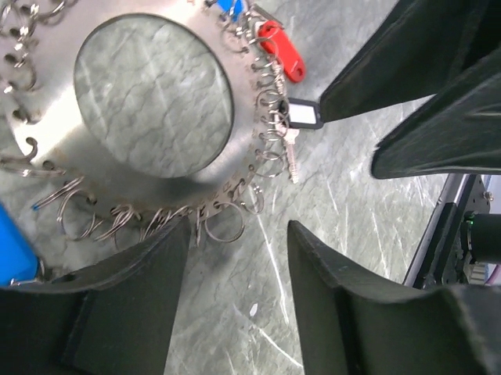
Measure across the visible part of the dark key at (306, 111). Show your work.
Actual size ~ 2.2 cm
Edges: (306, 100), (306, 128)
Size in the image = 128 - 100 = 28 px
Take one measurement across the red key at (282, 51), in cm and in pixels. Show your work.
Actual size ~ 4.9 cm
Edges: (262, 24), (303, 78)
Size in the image = sqrt((303 - 262)**2 + (78 - 24)**2) = 68 px
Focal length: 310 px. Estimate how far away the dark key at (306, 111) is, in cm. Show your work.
Depth = focal length * actual size / size in the image = 310 * 2.2 / 28 = 24.4 cm
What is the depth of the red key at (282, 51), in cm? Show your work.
Depth = focal length * actual size / size in the image = 310 * 4.9 / 68 = 22.3 cm
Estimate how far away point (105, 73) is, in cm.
14.9
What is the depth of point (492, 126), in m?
0.106
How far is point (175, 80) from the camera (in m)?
0.171
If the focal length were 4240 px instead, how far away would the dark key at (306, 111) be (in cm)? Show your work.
Depth = focal length * actual size / size in the image = 4240 * 2.2 / 28 = 333.1 cm
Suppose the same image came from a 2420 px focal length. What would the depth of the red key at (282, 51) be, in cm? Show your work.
Depth = focal length * actual size / size in the image = 2420 * 4.9 / 68 = 174.4 cm
